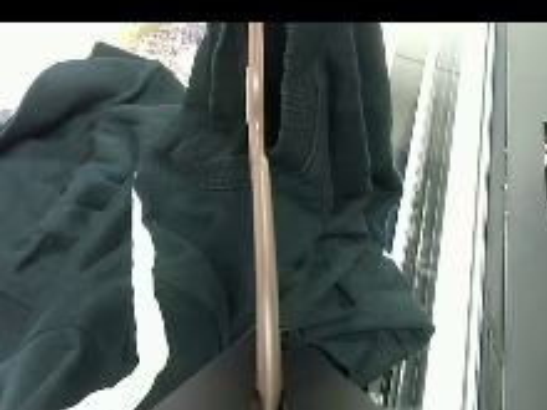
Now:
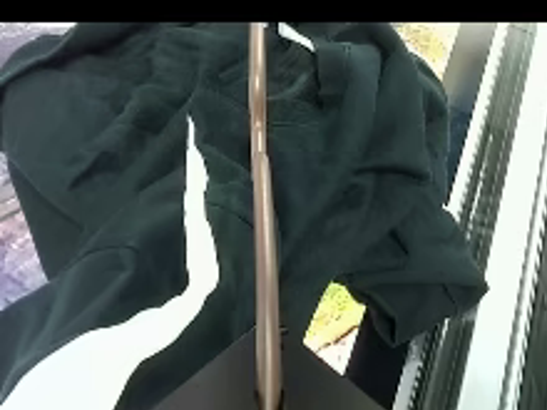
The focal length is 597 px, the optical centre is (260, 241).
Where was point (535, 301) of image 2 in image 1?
[482, 337]
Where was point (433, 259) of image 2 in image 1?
[380, 306]
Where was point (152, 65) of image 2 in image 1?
[94, 144]
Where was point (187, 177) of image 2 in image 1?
[134, 252]
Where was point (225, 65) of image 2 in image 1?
[163, 138]
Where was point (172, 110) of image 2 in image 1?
[115, 186]
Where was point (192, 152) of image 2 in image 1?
[135, 226]
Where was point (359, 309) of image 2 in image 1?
hidden
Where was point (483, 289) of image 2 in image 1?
[430, 330]
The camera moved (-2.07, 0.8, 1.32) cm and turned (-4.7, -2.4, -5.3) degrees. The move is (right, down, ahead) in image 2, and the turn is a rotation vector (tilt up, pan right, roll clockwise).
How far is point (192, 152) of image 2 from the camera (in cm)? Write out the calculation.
In image 1: (135, 226)
Lens distortion: small
Corrected for the turn = (135, 226) rotated by (4.7, 2.4, 5.3) degrees = (164, 167)
Parallax in x = 164 - 192 = -28 px
Pixels from centre = 164 - 260 = -96 px
Depth = (focal length * move right - pixels from centre * move ahead) / parallax = (597 * (-2.07) - (-96) * 1.32) / (-28) = (-1235.79 - (-126.72)) / (-28) = -1109.07 / (-28) = 39.6 cm
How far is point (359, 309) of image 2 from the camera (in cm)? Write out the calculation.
In image 1: hidden, so can't triangulate
Depth ≈ 42.7 cm
